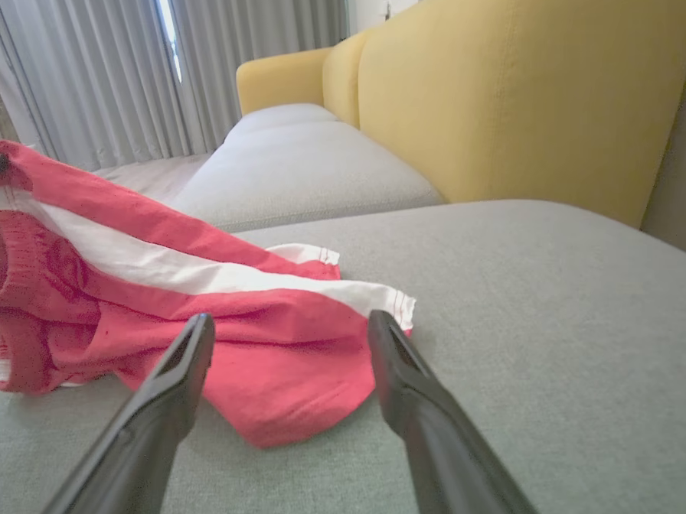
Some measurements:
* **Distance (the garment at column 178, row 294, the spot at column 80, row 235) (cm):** 7.1
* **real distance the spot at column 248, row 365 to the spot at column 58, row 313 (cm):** 13.1
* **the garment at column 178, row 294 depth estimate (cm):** 23.1
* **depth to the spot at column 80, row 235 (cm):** 21.8
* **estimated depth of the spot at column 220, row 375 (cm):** 20.2
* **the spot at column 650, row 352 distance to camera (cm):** 24.8
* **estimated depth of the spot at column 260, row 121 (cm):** 192.8
